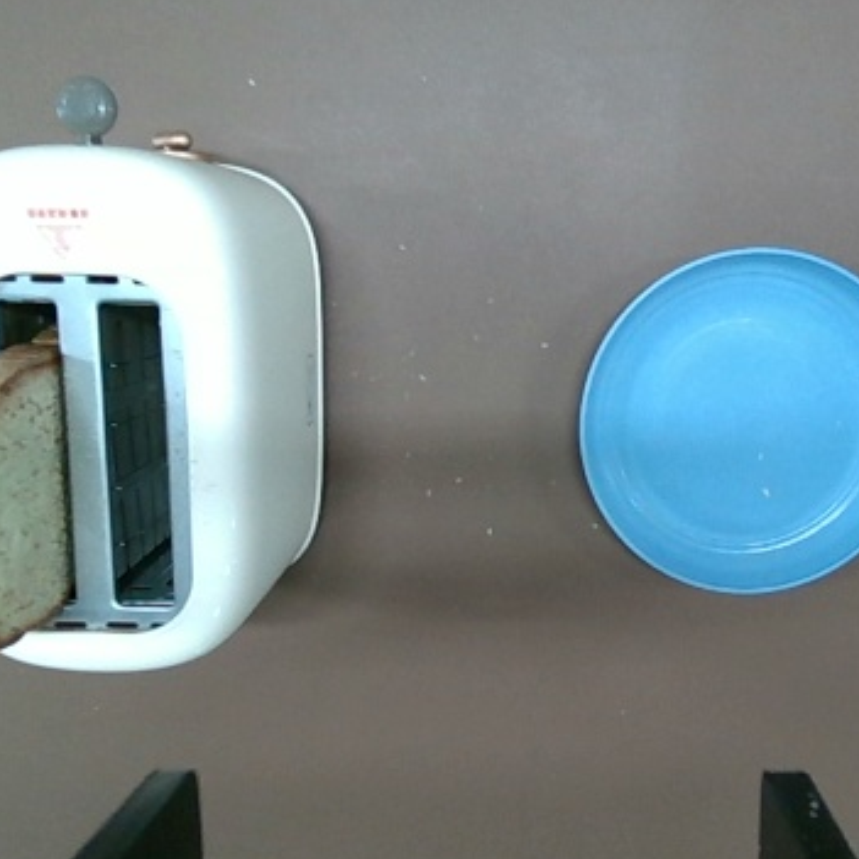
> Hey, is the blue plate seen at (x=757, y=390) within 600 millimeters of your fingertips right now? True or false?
True.
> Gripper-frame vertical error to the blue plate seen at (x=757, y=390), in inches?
2.1 up
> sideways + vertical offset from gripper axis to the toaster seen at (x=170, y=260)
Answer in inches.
5.5 to the left, 4.4 up
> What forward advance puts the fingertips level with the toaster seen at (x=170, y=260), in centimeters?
22.3
